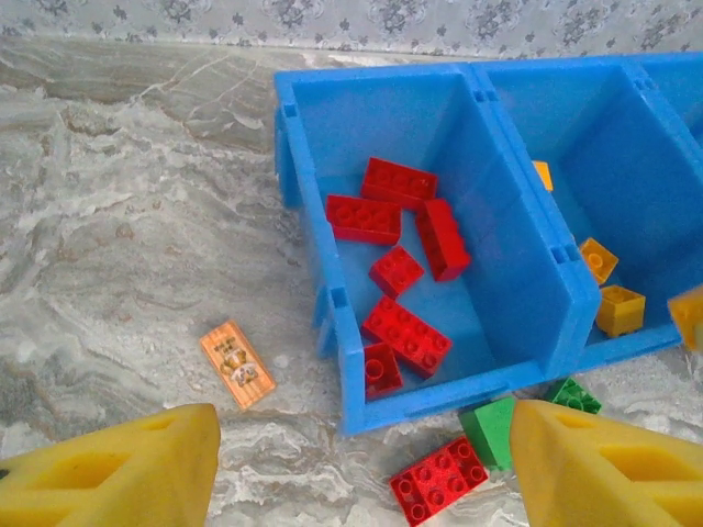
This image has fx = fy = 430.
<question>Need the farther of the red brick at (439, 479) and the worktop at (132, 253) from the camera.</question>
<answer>the worktop</answer>
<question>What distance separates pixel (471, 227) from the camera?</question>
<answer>34.7 cm</answer>
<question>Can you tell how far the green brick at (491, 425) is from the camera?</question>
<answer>29.6 cm</answer>
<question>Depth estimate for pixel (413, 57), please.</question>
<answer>50.6 cm</answer>
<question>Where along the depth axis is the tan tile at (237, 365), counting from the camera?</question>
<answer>30.4 cm</answer>
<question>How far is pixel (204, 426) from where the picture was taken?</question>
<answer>8.6 cm</answer>
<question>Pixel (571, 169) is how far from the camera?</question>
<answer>43.7 cm</answer>
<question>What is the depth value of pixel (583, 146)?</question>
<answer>41.7 cm</answer>
